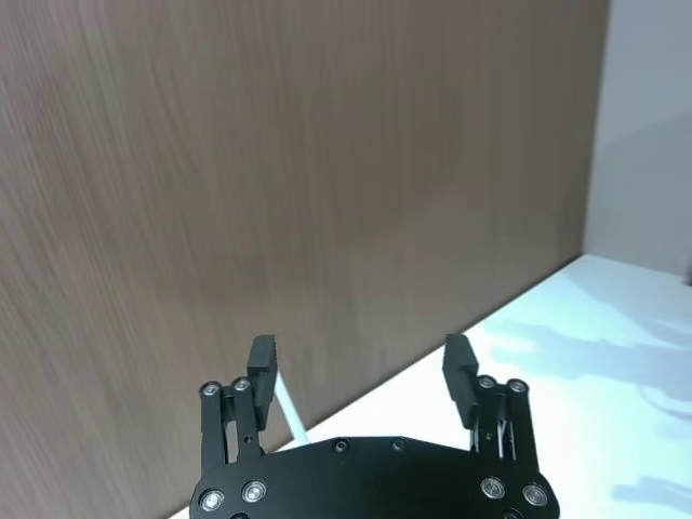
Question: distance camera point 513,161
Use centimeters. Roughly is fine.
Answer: 56 centimeters.

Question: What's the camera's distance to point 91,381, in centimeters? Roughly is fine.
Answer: 31 centimeters.

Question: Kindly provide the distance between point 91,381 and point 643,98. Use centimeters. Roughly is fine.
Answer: 75 centimeters.

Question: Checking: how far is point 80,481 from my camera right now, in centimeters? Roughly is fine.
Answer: 32 centimeters.

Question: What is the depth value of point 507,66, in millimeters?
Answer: 502 millimeters.

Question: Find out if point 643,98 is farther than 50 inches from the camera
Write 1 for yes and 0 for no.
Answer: 0

